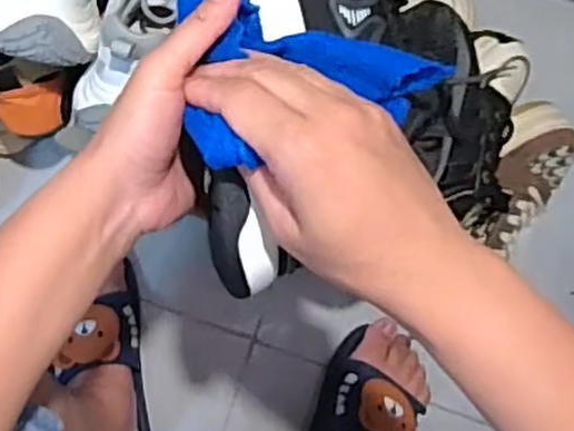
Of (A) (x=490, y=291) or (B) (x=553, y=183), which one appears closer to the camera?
(A) (x=490, y=291)

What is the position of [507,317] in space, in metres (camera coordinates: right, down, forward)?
(0.090, 0.042, 0.354)

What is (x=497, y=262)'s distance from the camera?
1.179 feet

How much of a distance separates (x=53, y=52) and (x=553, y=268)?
60.4cm

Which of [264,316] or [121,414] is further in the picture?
[264,316]

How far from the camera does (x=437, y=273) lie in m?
0.355

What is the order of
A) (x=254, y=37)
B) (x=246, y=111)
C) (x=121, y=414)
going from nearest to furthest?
(x=246, y=111)
(x=254, y=37)
(x=121, y=414)

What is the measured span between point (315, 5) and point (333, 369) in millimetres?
513

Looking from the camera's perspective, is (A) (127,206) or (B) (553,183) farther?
(B) (553,183)

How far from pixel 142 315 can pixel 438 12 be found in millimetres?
435

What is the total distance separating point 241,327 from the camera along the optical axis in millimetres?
859

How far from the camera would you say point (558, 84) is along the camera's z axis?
0.897 metres

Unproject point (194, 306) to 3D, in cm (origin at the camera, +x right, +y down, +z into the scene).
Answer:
(-10.5, 10.0, 85.9)

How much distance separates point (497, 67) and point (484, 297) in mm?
434

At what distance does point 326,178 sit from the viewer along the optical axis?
1.109ft

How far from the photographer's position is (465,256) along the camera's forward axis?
35.7 centimetres

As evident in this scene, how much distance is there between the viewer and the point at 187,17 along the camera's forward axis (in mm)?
379

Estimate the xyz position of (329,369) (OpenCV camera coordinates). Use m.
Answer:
(0.040, 0.161, 0.859)

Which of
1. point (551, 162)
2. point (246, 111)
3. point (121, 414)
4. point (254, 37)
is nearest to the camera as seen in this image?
point (246, 111)

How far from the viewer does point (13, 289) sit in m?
0.346

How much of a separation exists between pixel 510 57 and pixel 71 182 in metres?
0.503

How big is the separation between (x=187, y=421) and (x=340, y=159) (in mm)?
583

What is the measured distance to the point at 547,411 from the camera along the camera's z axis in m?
0.349
